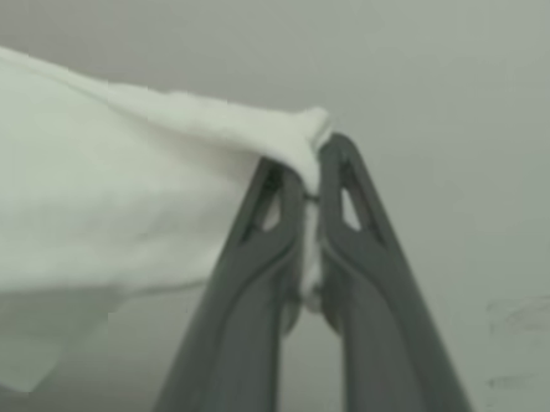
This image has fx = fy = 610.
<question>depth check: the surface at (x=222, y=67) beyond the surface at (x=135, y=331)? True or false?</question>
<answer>false</answer>
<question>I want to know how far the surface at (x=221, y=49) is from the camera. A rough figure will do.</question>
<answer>around 42 centimetres</answer>
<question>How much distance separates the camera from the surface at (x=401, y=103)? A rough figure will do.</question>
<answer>around 44 centimetres</answer>
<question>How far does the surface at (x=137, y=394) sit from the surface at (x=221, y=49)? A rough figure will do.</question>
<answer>around 37 centimetres</answer>
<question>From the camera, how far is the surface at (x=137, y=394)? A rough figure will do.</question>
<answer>around 62 centimetres</answer>
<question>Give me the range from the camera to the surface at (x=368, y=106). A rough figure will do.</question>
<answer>around 44 centimetres</answer>
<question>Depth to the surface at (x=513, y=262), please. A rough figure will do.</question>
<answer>around 53 centimetres</answer>
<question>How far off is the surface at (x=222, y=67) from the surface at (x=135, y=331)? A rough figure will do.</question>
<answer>around 27 centimetres</answer>
